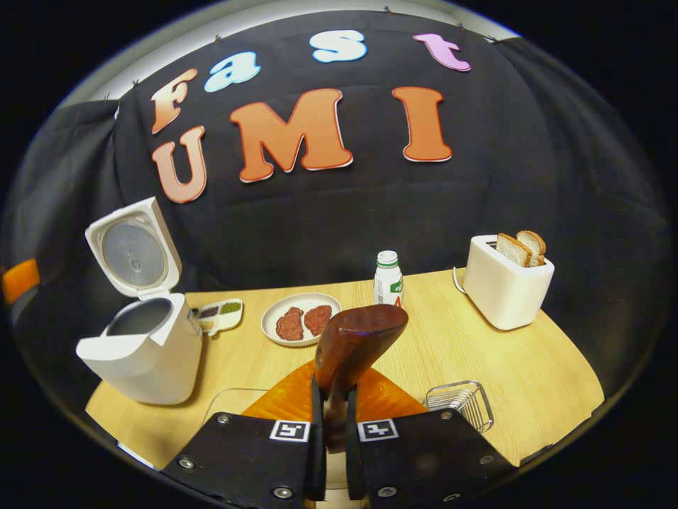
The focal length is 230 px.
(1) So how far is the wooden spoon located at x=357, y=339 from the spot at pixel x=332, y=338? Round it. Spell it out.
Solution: One centimetre
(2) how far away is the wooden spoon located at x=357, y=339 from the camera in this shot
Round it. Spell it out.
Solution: Seven centimetres
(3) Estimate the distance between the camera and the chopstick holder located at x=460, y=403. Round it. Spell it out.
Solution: Twenty-three centimetres
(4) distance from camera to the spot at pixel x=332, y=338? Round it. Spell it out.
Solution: Eight centimetres
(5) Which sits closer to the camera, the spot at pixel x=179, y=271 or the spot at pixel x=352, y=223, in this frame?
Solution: The spot at pixel x=179, y=271
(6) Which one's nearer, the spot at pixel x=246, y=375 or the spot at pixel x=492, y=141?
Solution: The spot at pixel x=246, y=375
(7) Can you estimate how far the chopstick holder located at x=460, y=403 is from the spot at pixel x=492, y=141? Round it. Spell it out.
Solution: Seventy-seven centimetres
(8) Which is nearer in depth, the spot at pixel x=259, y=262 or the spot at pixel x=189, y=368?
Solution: The spot at pixel x=189, y=368
